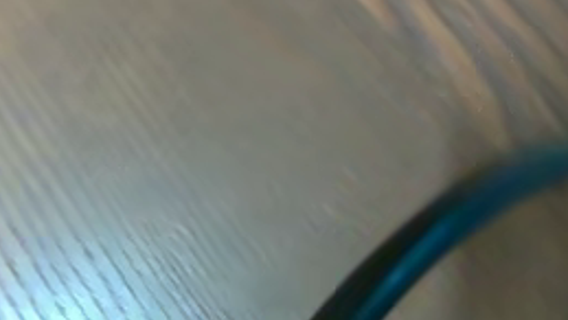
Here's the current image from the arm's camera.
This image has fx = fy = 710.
Input: Find the depth of the surface at (463, 132). (in mm) Format: JSON
Output: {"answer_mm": 245}
Input: Not the pixel distance, the real one: how far is the surface at (9, 119) from the surface at (253, 310) (mm)? Format: JSON
Output: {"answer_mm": 111}
Input: How far away does the surface at (367, 154) sit from the point where this was shot (mm)? Format: JSON
Output: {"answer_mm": 245}
Input: How far does the surface at (284, 73) lie from the point of view of this shot (mm)? Format: JSON
Output: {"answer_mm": 249}
Input: How far is the surface at (459, 147) away from the surface at (284, 73) (mm)? Format: JSON
Output: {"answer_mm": 64}
